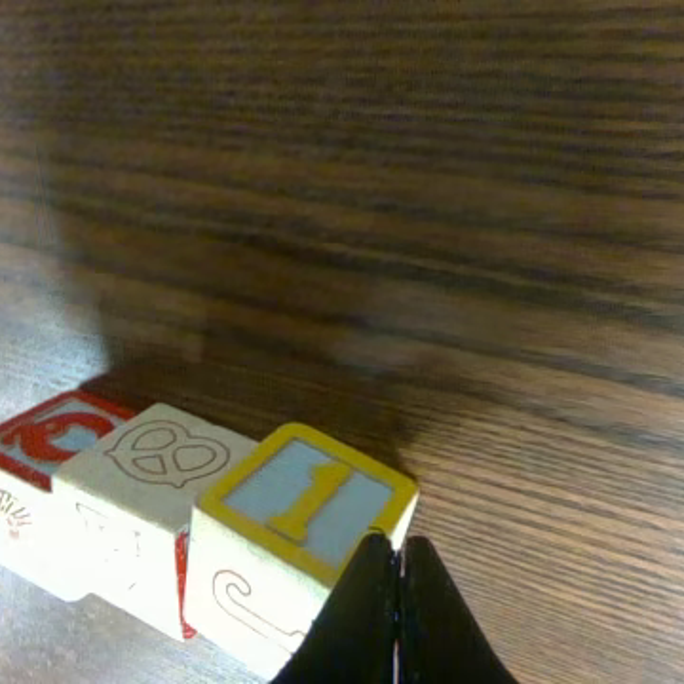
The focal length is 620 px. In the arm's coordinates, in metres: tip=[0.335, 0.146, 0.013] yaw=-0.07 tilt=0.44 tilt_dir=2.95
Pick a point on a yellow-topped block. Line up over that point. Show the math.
Yellow-topped block: pixel (299, 498)
Spot straight below the gripper: (446, 486)
Gap right in the picture ≈ -0.019 m
Gap up in the picture ≈ 0.004 m
Picture right, in the arm's axes = (cos(yaw), sin(yaw)) = (cos(-0.07), sin(-0.07)) = (0.998, -0.070)
Picture up, in the arm's axes = (-sin(yaw), cos(yaw)) = (0.070, 0.998)
Move = gap right · picture right + gap up · picture up = -0.019 · (0.998, -0.070) + 0.004 · (0.070, 0.998) = (-0.019, 0.005) m
Goal = tip + move = (0.335, 0.146) + (-0.019, 0.005) = (0.316, 0.151) m
Distance to move = √((-0.019)² + 0.005²) = 0.01965 m
Lined up already (within 0.02 m)? 0.01965 < 0.02, so yes
